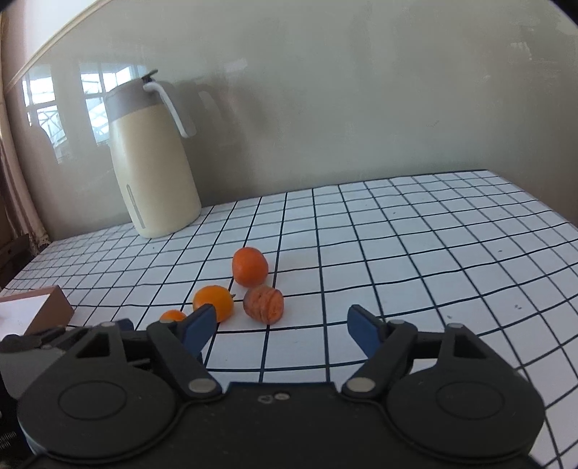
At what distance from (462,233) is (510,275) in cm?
8.9

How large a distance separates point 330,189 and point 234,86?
26.1cm

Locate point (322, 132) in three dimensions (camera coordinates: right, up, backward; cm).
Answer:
(7.2, 20.6, -46.0)

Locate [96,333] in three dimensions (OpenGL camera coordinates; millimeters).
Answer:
(-63, -30, -71)

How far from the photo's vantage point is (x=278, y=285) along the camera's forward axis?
26.4cm

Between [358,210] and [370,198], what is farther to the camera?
[370,198]

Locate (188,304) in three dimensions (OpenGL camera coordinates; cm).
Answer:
(-9.8, -6.2, -26.3)

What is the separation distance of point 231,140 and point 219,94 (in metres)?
0.094

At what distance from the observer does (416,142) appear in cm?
44.8

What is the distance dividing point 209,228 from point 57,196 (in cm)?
55.9

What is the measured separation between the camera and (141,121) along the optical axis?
1.134 feet

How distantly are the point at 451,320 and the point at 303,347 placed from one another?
120 millimetres

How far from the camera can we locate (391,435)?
40 mm

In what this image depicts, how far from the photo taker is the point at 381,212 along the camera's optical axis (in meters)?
0.357

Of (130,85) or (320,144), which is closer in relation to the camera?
(130,85)

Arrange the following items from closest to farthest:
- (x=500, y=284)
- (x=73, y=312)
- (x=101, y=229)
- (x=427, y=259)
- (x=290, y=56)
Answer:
(x=500, y=284), (x=427, y=259), (x=73, y=312), (x=290, y=56), (x=101, y=229)

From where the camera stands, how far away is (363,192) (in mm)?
424

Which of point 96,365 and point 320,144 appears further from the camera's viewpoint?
point 320,144

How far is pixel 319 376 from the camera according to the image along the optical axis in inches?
6.60

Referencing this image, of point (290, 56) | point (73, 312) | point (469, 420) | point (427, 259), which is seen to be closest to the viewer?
point (469, 420)

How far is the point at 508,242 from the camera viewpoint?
23.2 cm

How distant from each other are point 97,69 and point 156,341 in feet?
2.144

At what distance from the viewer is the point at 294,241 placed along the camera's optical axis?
33.1 centimetres
